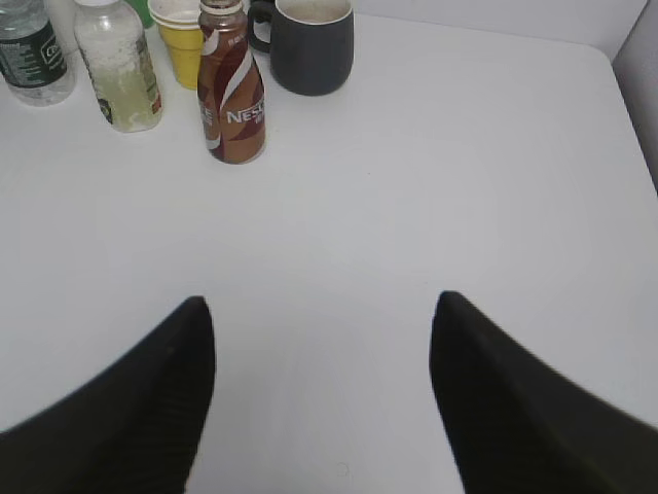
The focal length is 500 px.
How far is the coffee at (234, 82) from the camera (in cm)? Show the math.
Real size ~ 5.3 cm
Edge pixels: (197, 82), (262, 82)
Size in pixels = 262 - 197 = 65 px
Distance = focal length * real size / size in pixels = 500 * 5.3 / 65 = 40.8 cm
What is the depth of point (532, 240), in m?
0.438
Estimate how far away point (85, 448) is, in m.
0.064
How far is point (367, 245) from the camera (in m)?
0.424
